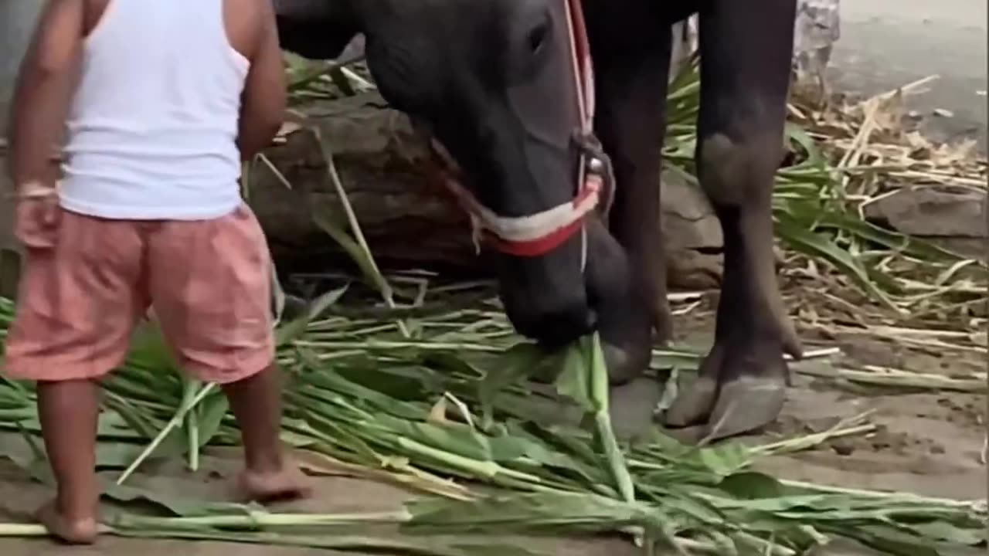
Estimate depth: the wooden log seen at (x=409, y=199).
Approximately 405 centimetres.
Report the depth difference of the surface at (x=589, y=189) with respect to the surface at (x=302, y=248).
Approximately -99 centimetres.
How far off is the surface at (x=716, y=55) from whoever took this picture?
Approximately 333 centimetres.
